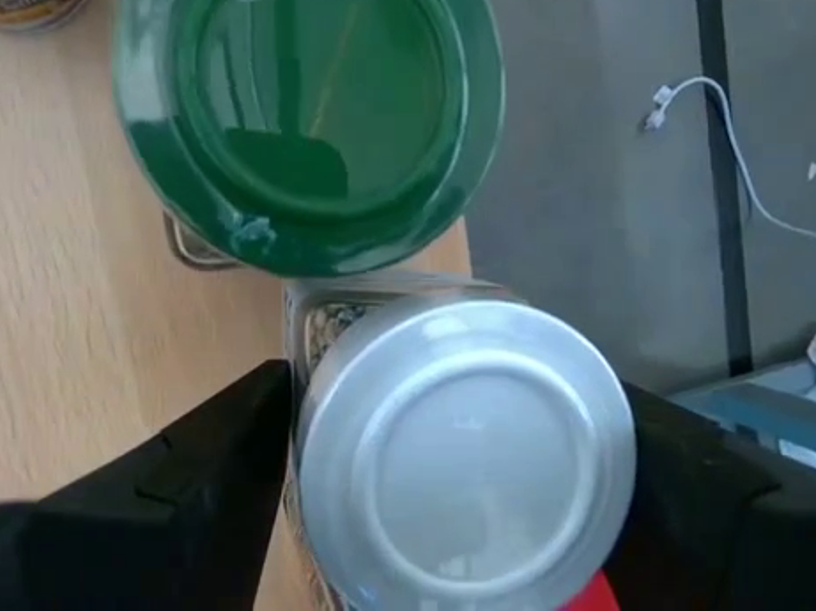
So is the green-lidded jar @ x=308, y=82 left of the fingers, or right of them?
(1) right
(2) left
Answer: (2) left
